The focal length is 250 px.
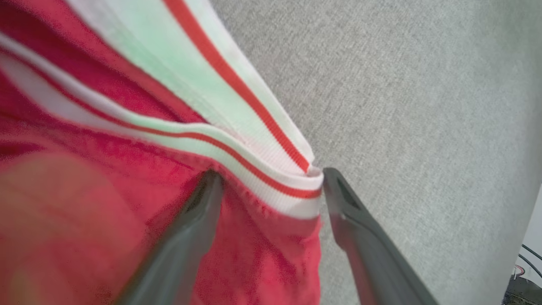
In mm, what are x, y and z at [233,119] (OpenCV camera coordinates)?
(-14, -12, 93)

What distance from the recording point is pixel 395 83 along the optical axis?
12.9cm

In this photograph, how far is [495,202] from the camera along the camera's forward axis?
0.173 meters

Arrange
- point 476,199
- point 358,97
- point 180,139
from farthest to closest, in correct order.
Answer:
point 476,199 > point 358,97 > point 180,139

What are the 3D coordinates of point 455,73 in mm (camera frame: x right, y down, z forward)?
(111, -47, 145)

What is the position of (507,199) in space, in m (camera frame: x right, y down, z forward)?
(0.174, 0.035, 0.179)

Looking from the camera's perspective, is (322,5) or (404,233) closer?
(322,5)

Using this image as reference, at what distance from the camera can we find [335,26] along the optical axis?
11.3 centimetres

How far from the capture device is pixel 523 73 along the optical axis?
175 mm

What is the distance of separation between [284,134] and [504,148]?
0.176 m

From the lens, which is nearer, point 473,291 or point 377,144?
point 377,144

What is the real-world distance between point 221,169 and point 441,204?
0.136 meters

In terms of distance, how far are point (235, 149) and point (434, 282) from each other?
0.496 feet

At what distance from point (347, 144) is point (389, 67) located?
0.047 m

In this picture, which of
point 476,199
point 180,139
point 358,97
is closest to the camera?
point 180,139

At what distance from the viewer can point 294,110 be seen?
10.9cm

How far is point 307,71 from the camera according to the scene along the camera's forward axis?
0.110 meters

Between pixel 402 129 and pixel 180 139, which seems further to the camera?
pixel 402 129

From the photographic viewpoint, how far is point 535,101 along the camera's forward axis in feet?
0.611

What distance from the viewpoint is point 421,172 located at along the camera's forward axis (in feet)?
0.467

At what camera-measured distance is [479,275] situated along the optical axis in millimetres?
174

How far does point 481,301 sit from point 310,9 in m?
0.229

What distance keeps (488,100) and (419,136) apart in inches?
2.79
